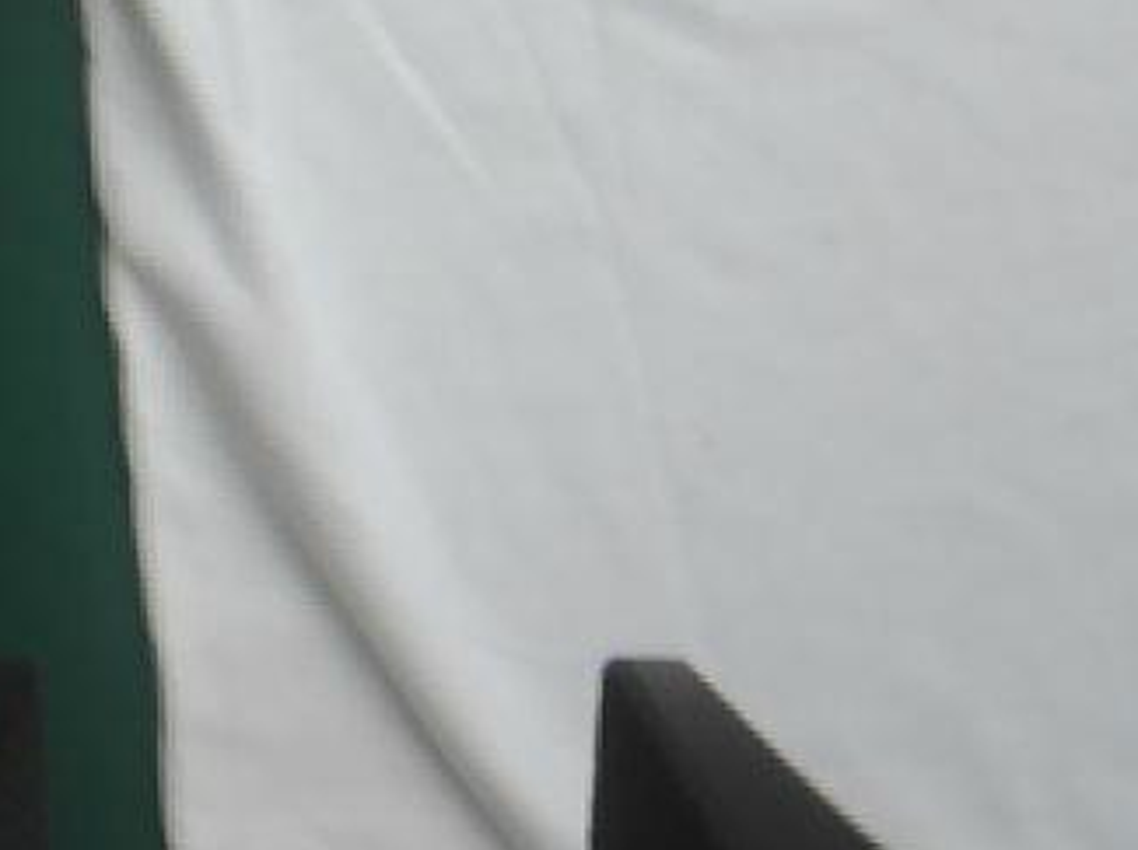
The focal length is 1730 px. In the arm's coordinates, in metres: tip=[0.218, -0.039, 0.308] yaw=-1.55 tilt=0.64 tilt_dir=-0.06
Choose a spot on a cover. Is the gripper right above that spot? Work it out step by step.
Cover: at (400, 204)
Where the gripper would land: (259, 802)
Gap right in the picture ≈ 0.032 m
Gap up in the picture ≈ 0.120 m
Picture right, in the arm's axes = (cos(yaw), sin(yaw)) = (cos(-1.55), sin(-1.55)) = (0.021, -1.000)
Picture up, in the arm's axes = (-sin(yaw), cos(yaw)) = (1.000, 0.021)
Move = gap right * picture right + gap up * picture up = 0.032 * (0.021, -1.000) + 0.120 * (1.000, 0.021) = (0.121, -0.029) m
Target = tip + move = (0.218, -0.039) + (0.121, -0.029) = (0.339, -0.068) m
Distance to move = sqrt(0.121^2 + (-0.029)^2) = 0.124 m
Lined up (within 0.02 m)? 0.124 >= 0.02, so no
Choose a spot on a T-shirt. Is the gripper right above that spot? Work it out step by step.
T-shirt: at (786, 274)
Where the gripper would land: (259, 802)
Gap right in the picture ≈ 0.116 m
Gap up in the picture ≈ 0.108 m
Picture right, in the arm's axes = (cos(yaw), sin(yaw)) = (cos(-1.55), sin(-1.55)) = (0.021, -1.000)
Picture up, in the arm's axes = (-sin(yaw), cos(yaw)) = (1.000, 0.021)
Move = gap right * picture right + gap up * picture up = 0.116 * (0.021, -1.000) + 0.108 * (1.000, 0.021) = (0.110, -0.114) m
Target = tip + move = (0.218, -0.039) + (0.110, -0.114) = (0.328, -0.153) m
Distance to move = sqrt(0.110^2 + (-0.114)^2) = 0.158 m
Lined up (within 0.02 m)? 0.158 >= 0.02, so no
